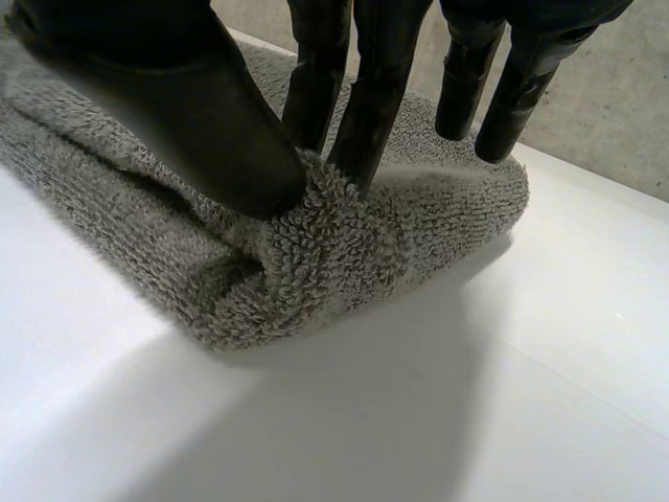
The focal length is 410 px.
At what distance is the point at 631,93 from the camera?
541 mm

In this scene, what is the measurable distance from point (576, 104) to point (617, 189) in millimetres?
138

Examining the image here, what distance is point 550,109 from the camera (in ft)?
1.957

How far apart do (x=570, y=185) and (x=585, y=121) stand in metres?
0.147

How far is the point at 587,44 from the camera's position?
21.66 inches

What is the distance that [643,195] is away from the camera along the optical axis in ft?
1.786

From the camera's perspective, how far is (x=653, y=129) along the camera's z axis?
53.9 centimetres

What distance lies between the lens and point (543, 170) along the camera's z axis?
1.712 feet

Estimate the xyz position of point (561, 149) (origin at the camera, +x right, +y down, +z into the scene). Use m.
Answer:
(0.341, -0.146, 0.604)

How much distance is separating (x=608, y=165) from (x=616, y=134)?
0.043 m

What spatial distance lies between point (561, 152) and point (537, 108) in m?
0.074

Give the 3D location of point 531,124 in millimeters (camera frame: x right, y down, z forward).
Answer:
(302, -184, 615)

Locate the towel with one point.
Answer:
(335, 224)

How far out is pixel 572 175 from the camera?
53.6 centimetres

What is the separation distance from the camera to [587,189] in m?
0.498
